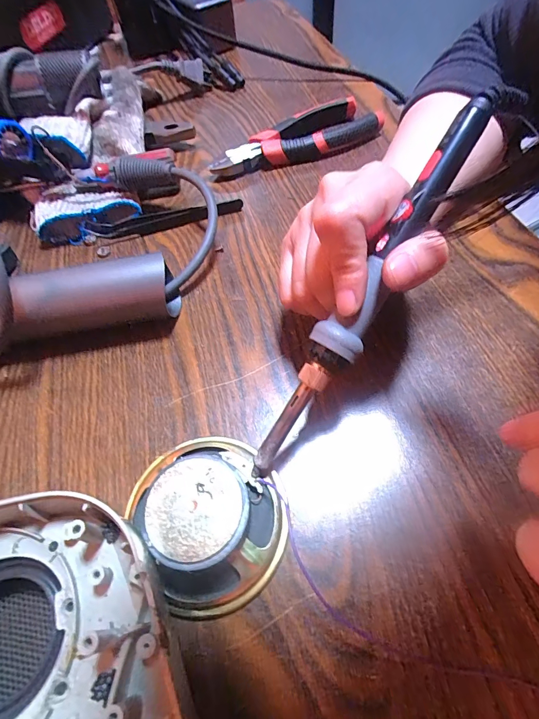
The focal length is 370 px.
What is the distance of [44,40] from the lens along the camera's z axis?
0.401 metres

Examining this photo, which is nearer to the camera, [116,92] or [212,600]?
[212,600]

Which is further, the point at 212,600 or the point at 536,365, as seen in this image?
the point at 536,365

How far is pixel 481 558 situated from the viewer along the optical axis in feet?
0.508

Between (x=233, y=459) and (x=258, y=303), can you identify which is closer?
(x=233, y=459)

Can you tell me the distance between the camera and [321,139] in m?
0.320

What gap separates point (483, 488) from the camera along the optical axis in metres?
0.169

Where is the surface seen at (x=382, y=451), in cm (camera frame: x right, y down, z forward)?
(5.6, 4.5, 18.3)

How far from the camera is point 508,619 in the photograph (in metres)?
0.144

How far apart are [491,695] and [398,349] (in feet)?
0.488

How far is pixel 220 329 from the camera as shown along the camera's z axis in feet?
0.755

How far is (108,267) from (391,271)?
158 mm

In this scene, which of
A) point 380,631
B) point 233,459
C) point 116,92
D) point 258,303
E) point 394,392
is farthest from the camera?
point 116,92

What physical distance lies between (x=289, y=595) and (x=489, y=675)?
0.248 feet

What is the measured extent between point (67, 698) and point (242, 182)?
32.9cm

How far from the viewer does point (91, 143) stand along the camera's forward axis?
0.327 m

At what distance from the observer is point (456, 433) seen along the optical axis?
185 millimetres

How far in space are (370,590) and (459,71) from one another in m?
0.325

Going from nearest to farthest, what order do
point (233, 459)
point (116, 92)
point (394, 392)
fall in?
point (233, 459) < point (394, 392) < point (116, 92)

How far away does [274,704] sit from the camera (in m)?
0.132

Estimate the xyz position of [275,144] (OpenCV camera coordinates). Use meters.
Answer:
(0.005, -0.184, 0.316)

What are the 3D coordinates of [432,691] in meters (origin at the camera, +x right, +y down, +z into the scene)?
(0.058, 0.118, 0.132)

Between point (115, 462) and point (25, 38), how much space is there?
0.481m
